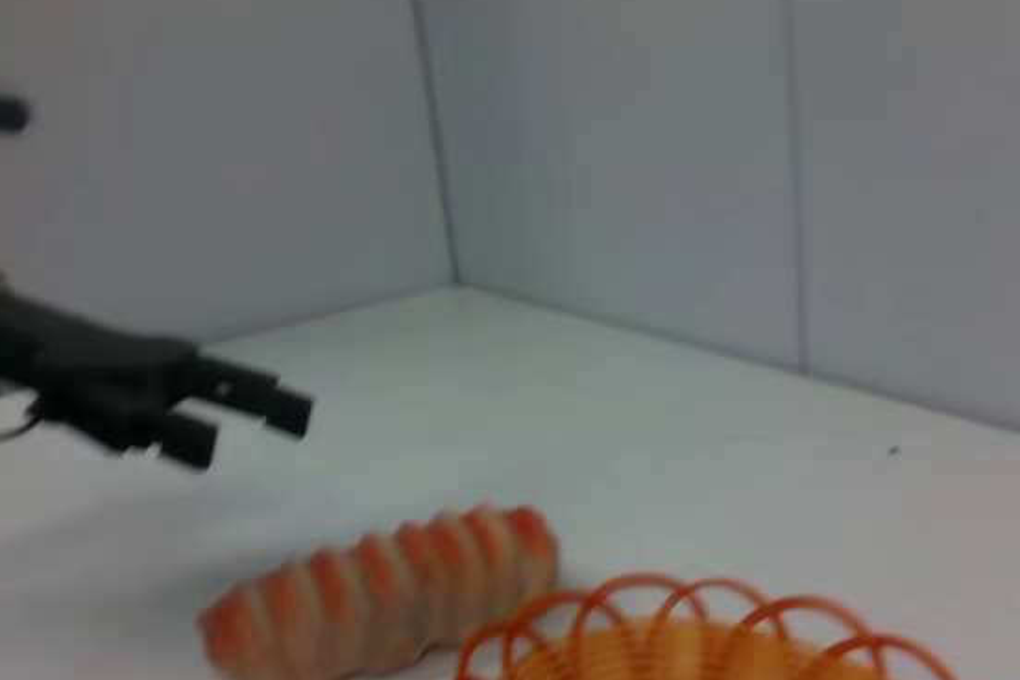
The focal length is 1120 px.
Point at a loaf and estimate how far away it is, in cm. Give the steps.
Position in the image: (337, 616)
Endpoints: (210, 657), (557, 546)
Size in the image = sqrt((557 - 210)^2 + (657 - 546)^2) = 364 px
Actual size: about 14.0 cm
Depth = focal length * actual size / size in the image = 1120 * 14.0 / 364 = 43.1 cm
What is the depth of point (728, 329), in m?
0.743
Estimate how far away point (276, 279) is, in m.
0.977
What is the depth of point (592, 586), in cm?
47.2
